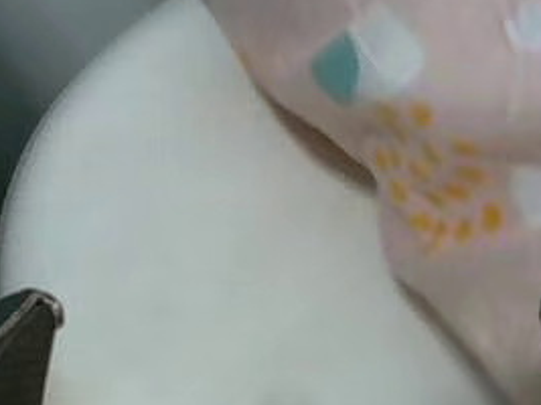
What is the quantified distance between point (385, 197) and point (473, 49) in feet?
0.213

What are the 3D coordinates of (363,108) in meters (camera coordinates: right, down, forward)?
(0.027, -0.027, 0.238)

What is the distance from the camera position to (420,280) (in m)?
0.242

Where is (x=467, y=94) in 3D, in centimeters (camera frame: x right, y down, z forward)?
(4.7, -2.6, 20.1)

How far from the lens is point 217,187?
0.974ft

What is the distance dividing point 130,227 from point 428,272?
109 mm

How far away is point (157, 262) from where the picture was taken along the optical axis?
0.923 feet

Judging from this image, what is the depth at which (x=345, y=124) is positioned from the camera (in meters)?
0.254

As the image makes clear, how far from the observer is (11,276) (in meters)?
0.289

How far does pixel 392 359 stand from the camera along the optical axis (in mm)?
251

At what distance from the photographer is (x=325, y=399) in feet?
0.813

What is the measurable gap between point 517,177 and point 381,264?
0.082m

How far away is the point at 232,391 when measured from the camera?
0.831ft

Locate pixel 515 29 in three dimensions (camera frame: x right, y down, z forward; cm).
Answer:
(5.7, -4.0, 19.4)

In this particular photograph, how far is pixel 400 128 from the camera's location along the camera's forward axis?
0.743ft
